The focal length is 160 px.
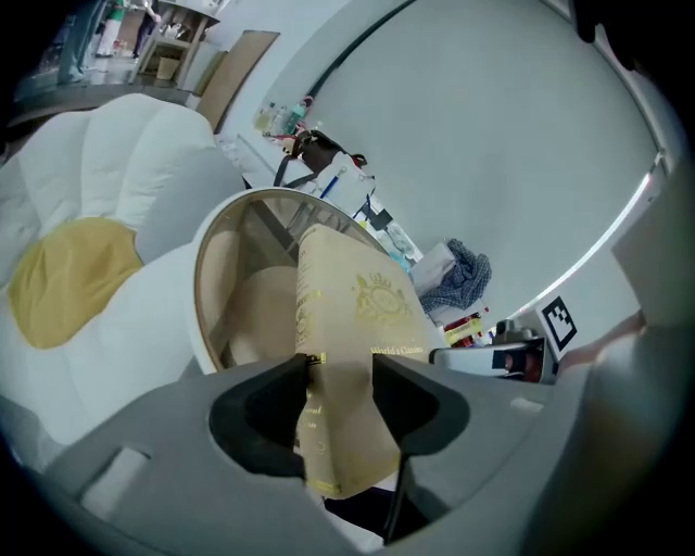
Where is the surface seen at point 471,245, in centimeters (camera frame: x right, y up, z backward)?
(59.3, 13.8, -65.3)

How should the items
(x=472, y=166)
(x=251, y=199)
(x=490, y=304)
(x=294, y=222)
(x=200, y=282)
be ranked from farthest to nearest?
(x=490, y=304) > (x=472, y=166) > (x=294, y=222) > (x=251, y=199) > (x=200, y=282)

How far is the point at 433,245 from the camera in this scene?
29.21 inches

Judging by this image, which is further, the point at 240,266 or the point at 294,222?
the point at 294,222

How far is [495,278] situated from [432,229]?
0.403 m

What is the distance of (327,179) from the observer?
64.3 cm

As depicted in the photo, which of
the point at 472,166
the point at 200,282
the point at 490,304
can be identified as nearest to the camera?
the point at 200,282

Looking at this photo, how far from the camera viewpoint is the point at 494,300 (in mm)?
668

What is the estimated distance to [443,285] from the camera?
632mm

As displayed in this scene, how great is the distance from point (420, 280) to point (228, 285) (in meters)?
0.694

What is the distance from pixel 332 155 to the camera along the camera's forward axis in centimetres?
73.2

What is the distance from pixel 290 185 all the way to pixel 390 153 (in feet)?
1.675

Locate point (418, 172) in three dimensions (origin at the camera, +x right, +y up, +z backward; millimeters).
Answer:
(344, 487, -661)

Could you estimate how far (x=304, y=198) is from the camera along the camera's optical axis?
42.9 cm

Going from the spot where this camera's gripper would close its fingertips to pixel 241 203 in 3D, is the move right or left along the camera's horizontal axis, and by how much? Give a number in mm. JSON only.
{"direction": "left", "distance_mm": 204}

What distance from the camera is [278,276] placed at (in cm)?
52.7

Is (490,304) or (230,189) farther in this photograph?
(490,304)

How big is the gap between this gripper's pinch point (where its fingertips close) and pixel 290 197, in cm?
41.1

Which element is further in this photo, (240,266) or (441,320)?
(441,320)

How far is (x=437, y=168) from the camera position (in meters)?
0.617

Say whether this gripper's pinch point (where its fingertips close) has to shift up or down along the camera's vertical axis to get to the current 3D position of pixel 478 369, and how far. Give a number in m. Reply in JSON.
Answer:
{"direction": "down", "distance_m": 0.038}

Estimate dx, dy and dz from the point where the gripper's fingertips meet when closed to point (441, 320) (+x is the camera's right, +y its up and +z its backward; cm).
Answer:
(44.2, -16.2, -58.2)

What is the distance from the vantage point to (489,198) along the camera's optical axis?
1.804 feet

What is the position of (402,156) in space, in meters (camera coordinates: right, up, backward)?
(0.274, 0.574, -0.669)

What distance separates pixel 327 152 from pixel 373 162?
24.3 cm

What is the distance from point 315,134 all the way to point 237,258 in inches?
32.06

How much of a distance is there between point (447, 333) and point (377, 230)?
0.644 metres
